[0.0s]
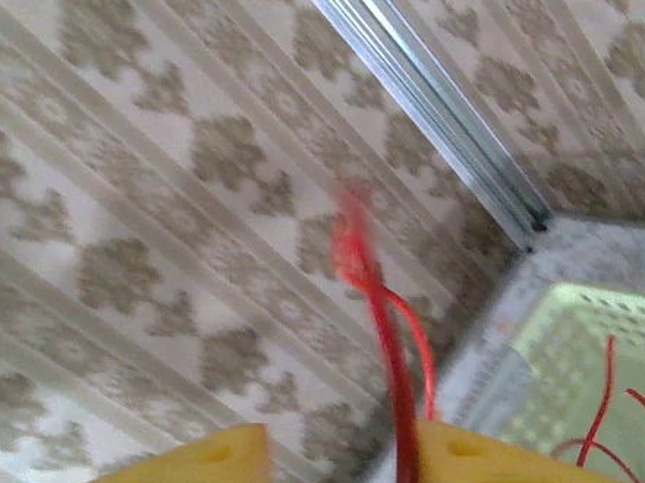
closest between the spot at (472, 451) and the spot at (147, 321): spot at (472, 451)
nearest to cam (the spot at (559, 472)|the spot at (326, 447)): spot at (559, 472)
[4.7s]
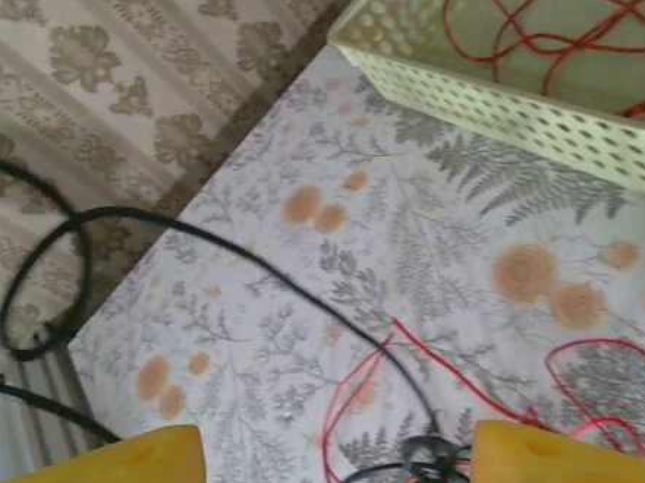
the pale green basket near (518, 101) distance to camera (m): 0.339
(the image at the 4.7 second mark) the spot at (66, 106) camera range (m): 0.575
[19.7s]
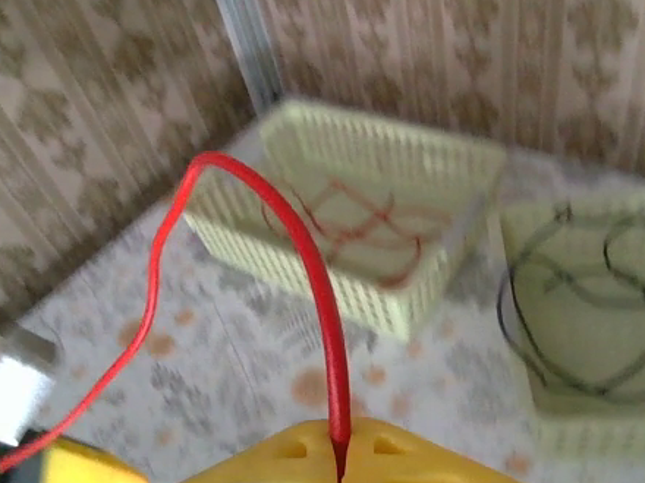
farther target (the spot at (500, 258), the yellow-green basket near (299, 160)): yellow-green basket near (299, 160)
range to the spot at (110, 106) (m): 0.745
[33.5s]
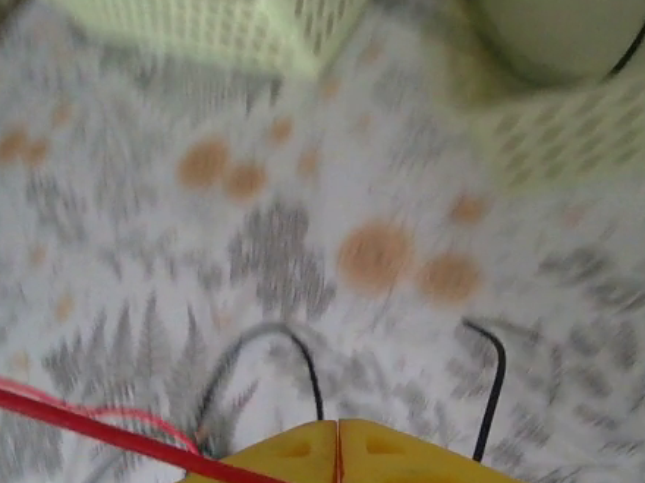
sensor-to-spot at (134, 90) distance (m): 0.449
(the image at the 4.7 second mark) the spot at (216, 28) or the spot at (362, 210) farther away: spot at (216, 28)
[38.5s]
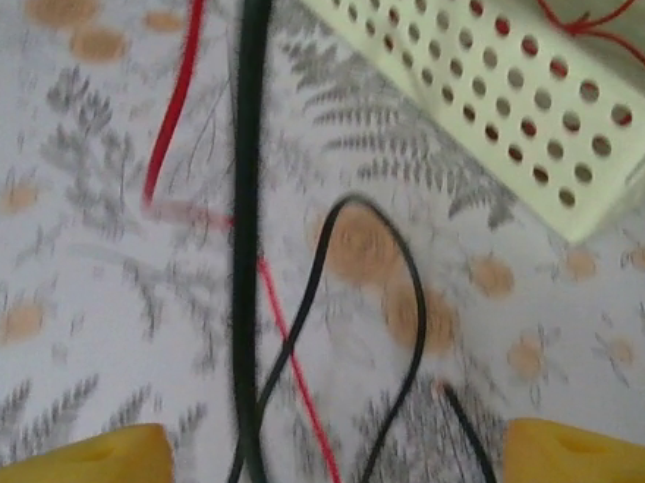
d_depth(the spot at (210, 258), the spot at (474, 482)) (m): 0.039
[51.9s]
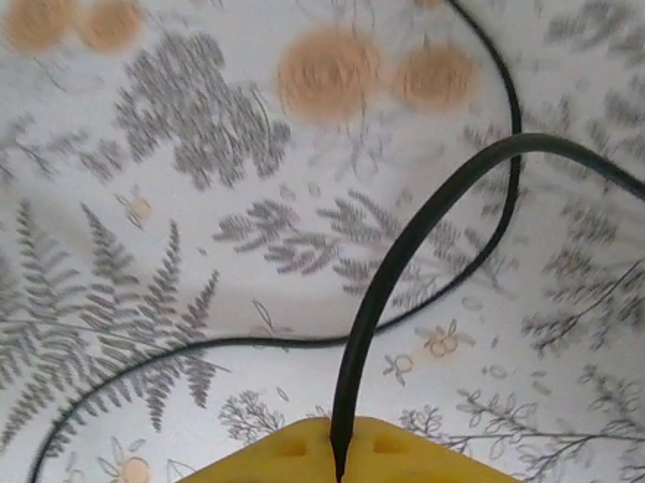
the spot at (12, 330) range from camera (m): 0.234
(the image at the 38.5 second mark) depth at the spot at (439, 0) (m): 0.244
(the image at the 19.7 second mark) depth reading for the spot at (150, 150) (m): 0.815
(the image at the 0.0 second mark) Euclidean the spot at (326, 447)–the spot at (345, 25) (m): 0.419
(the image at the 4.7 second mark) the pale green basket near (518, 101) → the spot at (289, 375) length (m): 0.247
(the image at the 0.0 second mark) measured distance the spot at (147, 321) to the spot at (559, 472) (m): 0.466
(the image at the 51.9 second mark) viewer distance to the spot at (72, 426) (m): 0.219
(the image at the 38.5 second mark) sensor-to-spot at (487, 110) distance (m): 0.252
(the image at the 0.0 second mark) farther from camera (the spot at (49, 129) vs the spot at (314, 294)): spot at (314, 294)
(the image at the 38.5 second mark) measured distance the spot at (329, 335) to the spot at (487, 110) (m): 0.123
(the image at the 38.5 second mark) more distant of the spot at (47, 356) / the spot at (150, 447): spot at (47, 356)
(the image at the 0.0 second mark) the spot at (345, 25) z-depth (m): 0.525
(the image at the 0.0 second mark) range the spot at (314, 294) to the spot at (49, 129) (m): 0.275
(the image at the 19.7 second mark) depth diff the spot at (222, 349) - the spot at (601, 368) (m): 0.108
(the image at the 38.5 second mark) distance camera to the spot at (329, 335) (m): 0.214
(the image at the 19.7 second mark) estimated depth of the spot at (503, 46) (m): 0.635
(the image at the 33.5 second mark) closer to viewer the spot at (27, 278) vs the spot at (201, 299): spot at (201, 299)
